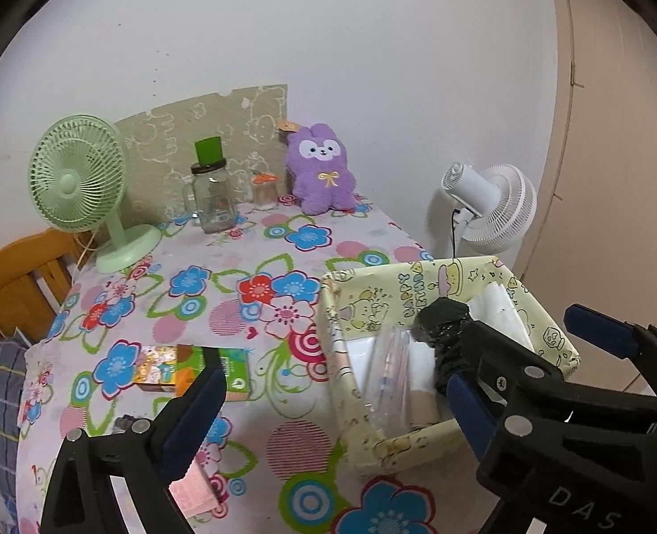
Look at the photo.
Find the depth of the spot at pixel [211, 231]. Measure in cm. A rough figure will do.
Approximately 51 cm
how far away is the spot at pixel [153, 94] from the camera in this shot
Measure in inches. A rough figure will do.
Approximately 17 in
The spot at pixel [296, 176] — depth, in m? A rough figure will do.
Approximately 0.56 m
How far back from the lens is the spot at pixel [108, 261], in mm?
Approximately 422 mm
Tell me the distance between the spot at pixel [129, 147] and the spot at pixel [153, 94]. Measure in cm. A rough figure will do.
Approximately 13 cm
